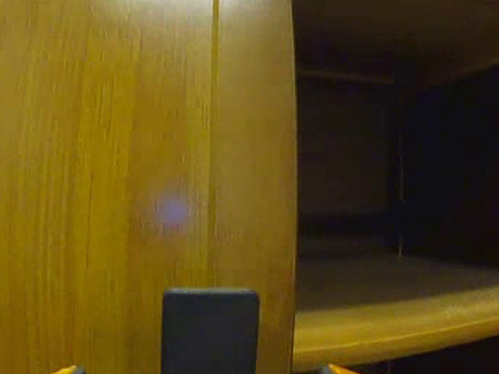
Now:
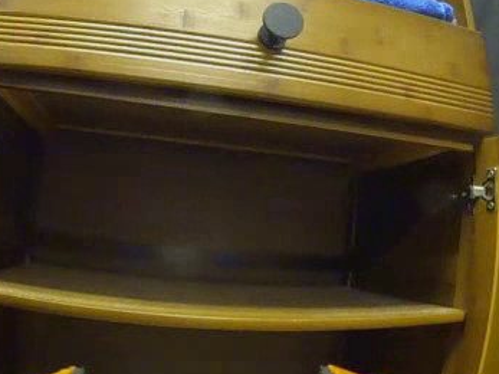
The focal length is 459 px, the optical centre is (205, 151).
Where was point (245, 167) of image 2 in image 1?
hidden
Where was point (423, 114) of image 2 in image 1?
out of view
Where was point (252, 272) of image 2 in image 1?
hidden
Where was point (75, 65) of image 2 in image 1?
out of view
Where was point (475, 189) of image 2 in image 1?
out of view
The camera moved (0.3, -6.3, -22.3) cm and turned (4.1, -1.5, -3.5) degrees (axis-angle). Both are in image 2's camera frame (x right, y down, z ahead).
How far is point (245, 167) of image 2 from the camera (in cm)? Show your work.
In image 1: hidden, so can't triangulate
Depth ≈ 76.2 cm
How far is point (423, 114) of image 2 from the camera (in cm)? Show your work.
In image 1: out of view, so can't triangulate
Depth ≈ 44.0 cm
